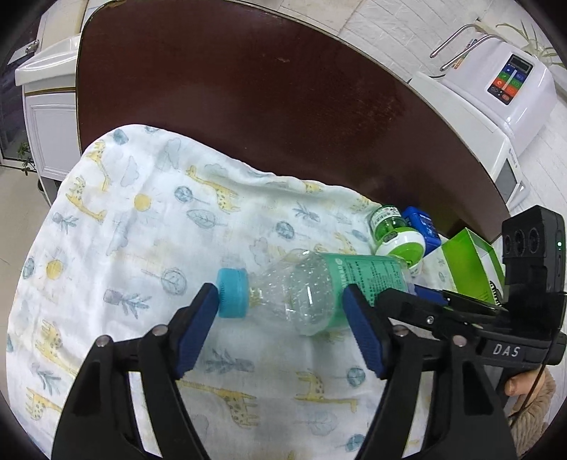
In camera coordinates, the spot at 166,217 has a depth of 16.3 cm.
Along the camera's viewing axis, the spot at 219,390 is 10.7 cm out.
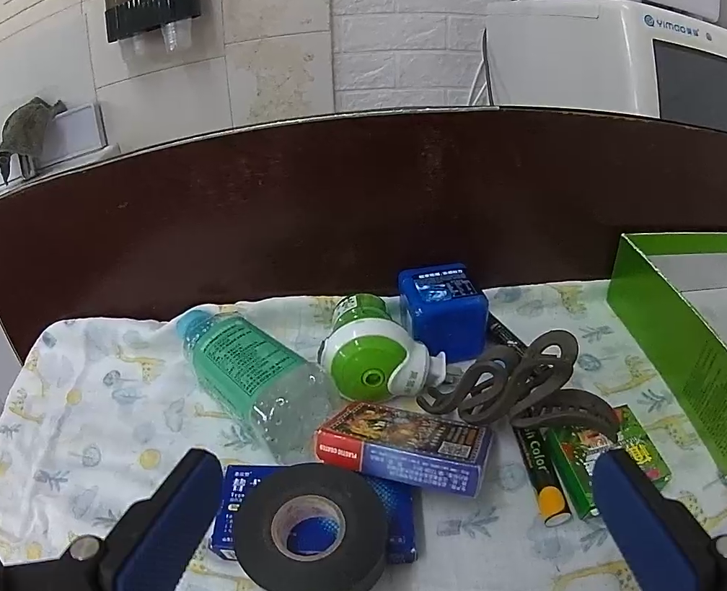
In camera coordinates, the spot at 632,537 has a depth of 7.2 cm.
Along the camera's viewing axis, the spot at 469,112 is 28.5 cm out.
